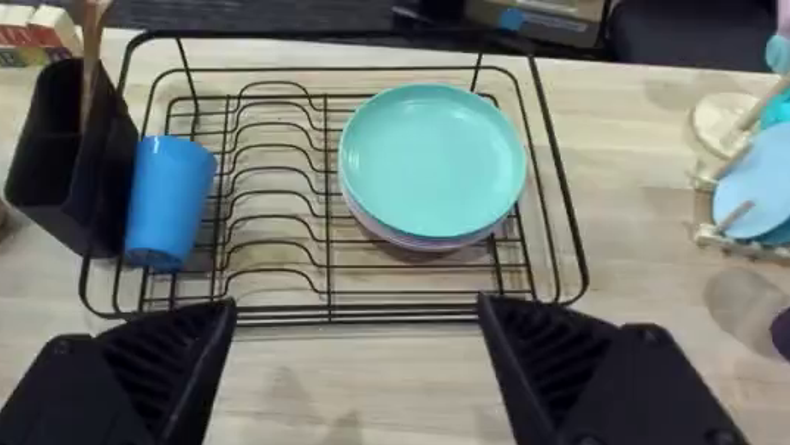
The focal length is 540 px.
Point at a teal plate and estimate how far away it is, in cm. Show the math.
Pixel: (433, 159)
Edge pixels: (337, 167), (527, 167)
Size in the image = 527 - 337 = 190 px
Actual size ≈ 17.5 cm
Distance from the camera = focal length · actual size / size in the image = 540 · 17.5 / 190 = 49.7 cm
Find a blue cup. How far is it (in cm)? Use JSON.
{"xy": [164, 199], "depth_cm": 46.3}
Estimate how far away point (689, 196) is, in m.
0.567
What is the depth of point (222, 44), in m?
0.658
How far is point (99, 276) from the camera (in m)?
0.522
